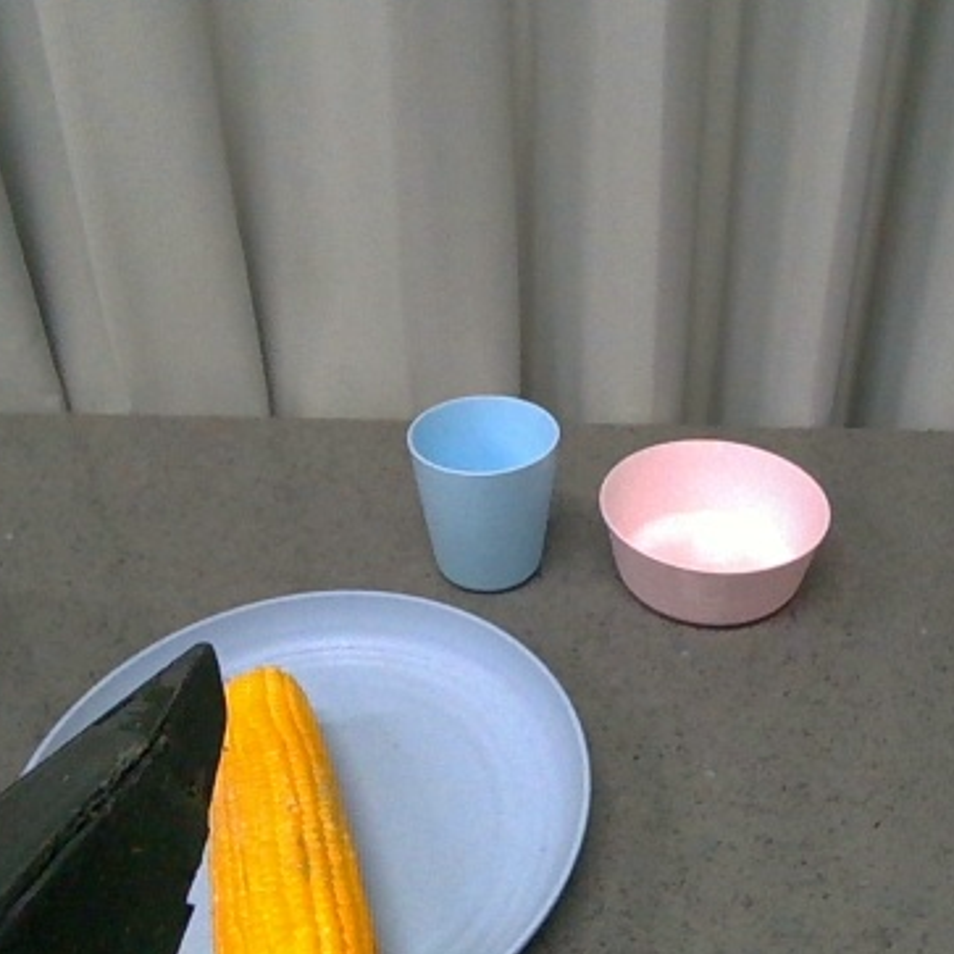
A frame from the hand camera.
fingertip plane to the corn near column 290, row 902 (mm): 142
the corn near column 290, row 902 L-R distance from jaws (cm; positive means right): -9
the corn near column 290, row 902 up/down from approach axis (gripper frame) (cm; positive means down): 23
